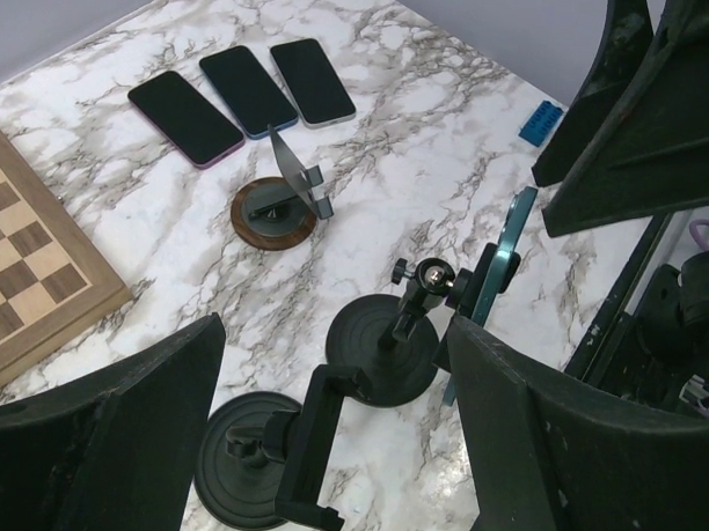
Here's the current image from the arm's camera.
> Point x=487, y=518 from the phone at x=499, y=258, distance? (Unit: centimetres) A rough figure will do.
15
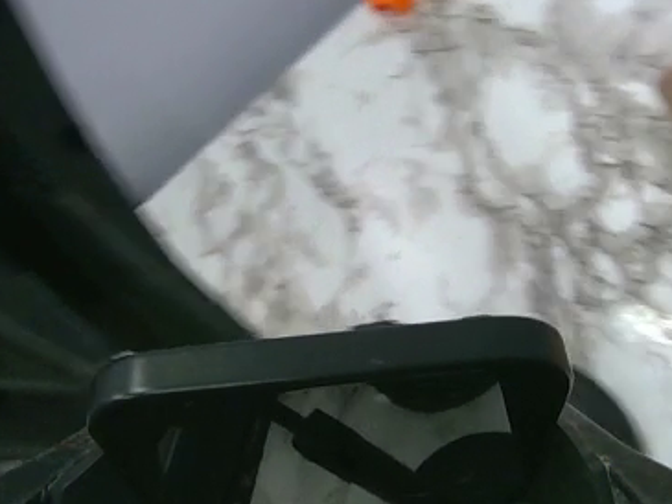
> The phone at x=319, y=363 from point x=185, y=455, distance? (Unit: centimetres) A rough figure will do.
3
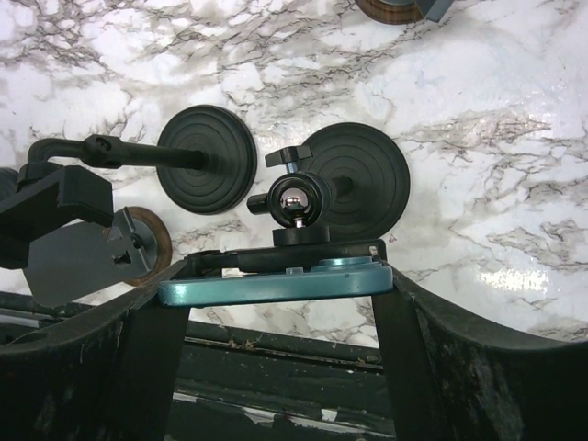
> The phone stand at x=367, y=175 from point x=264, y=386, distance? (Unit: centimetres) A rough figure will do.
25
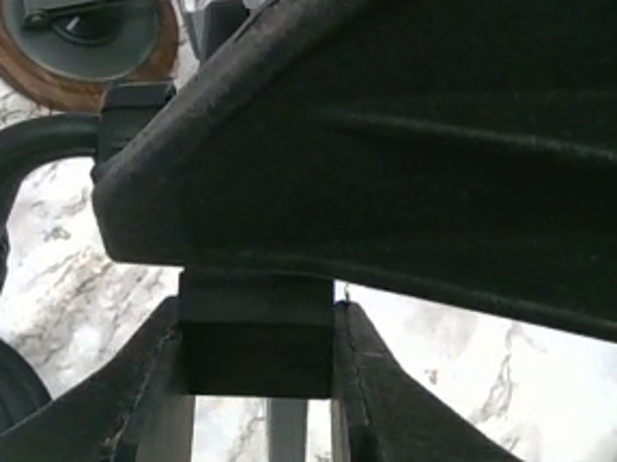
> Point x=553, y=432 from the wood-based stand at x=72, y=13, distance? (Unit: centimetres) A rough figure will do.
30
